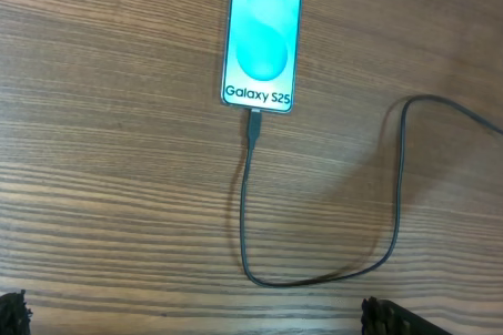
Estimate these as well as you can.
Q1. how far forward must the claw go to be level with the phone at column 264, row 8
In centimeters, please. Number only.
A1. 29.5

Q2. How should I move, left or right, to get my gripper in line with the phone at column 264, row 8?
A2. right

